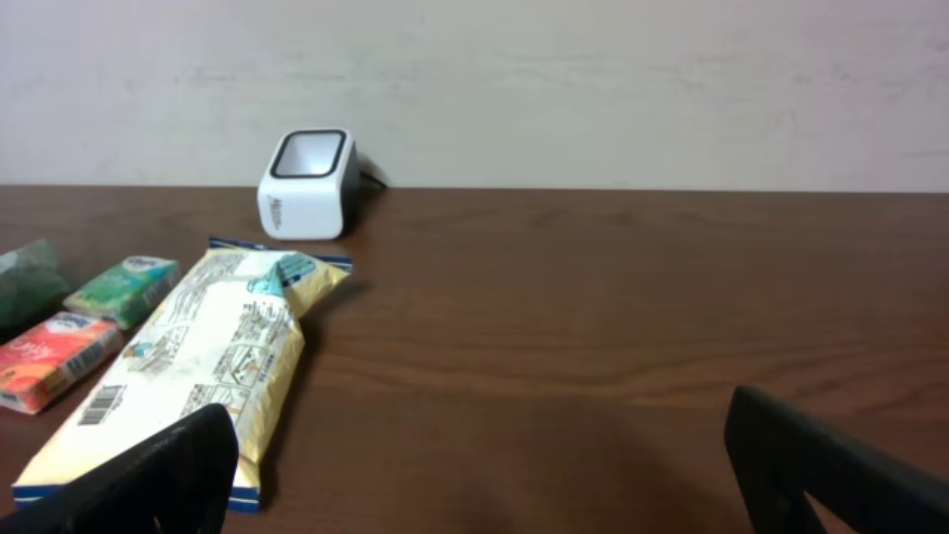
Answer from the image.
Which way should the end effector shift to line up with the printed barcode at pixel (107, 395), left or right?
Answer:
Left
Tell me the along-axis distance from the gripper's tips to the printed barcode at pixel (107, 395).
Answer:
About 6.0 inches
